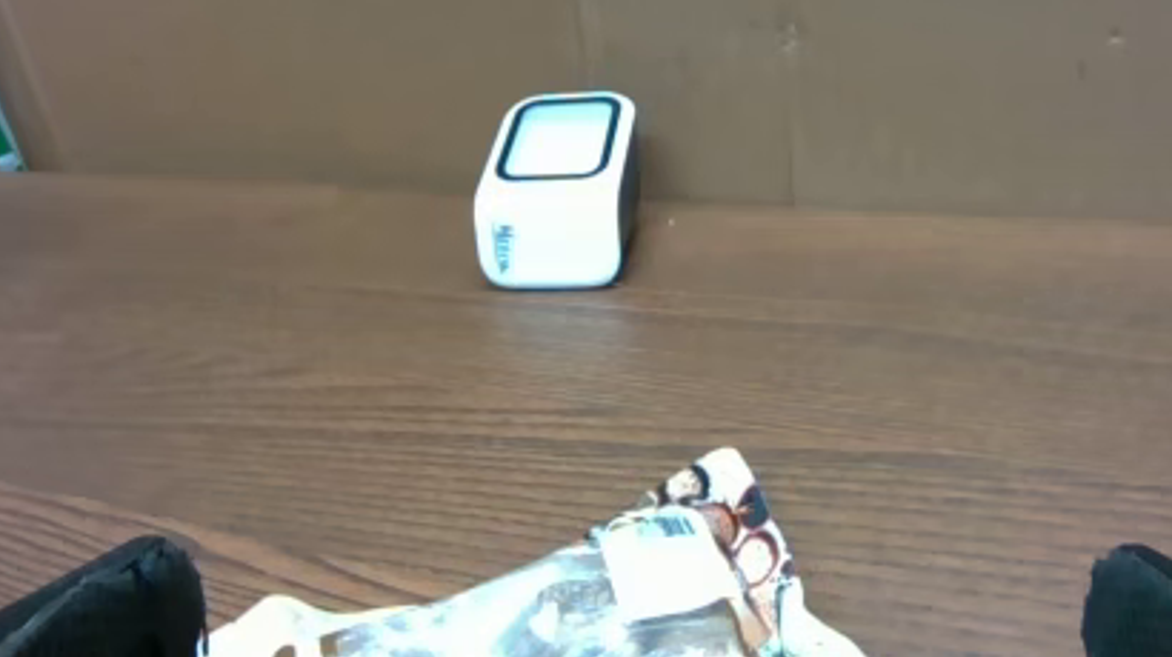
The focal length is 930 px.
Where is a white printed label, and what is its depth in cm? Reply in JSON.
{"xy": [667, 564], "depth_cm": 30.9}
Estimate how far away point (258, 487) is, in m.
0.419
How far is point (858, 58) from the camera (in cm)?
59.1
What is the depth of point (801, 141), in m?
0.631
